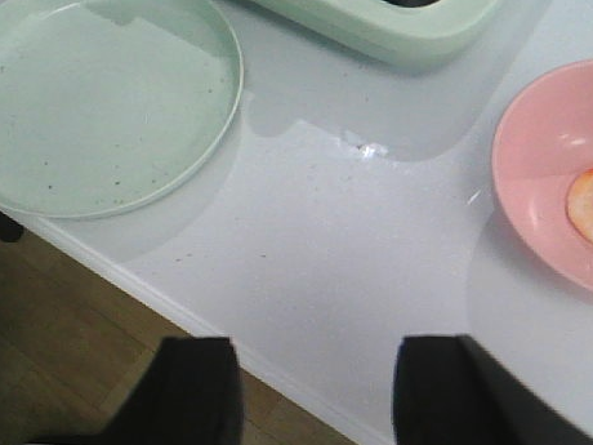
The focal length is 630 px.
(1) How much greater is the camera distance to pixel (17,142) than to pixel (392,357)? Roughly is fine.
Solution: Approximately 61 mm.
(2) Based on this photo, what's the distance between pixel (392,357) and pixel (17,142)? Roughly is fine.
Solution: Approximately 260 mm.
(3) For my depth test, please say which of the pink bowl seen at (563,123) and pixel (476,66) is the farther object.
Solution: Pixel (476,66).
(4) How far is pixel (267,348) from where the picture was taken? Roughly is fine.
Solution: Approximately 338 mm.
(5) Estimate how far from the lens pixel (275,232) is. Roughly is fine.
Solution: Approximately 366 mm.
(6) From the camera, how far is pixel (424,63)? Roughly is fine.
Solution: Approximately 371 mm.
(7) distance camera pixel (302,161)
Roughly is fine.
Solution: Approximately 385 mm.
